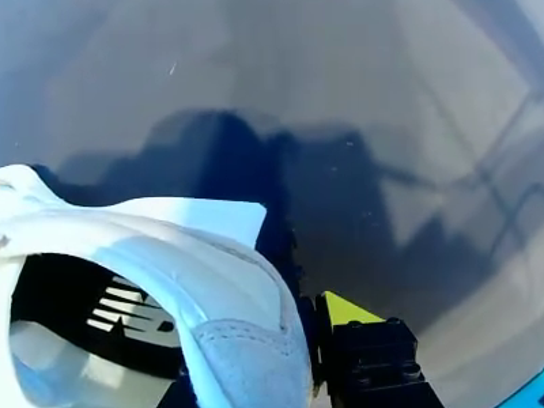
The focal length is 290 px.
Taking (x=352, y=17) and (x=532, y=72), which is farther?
(x=532, y=72)

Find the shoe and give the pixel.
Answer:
(72,299)

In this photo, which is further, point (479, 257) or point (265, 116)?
point (479, 257)

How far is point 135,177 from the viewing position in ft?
0.523

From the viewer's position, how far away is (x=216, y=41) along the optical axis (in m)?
0.156

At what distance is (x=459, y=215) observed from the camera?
0.611 feet

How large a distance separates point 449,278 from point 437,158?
3.77 inches

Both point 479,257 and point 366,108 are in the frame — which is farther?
point 479,257

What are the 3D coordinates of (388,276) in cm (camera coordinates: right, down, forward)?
(7.9, 5.2, 18.3)

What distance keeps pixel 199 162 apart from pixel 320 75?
9.1 centimetres

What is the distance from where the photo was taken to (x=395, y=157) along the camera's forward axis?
0.576 feet

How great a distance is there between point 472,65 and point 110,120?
0.904ft

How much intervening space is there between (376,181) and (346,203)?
0.081 feet

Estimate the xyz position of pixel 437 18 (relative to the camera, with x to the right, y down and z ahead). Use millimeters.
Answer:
(131, -150, 168)

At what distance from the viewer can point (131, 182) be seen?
6.27 inches

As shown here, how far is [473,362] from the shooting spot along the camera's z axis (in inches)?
8.20

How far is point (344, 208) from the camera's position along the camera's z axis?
175 mm

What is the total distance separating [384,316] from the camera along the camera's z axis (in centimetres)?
18.7
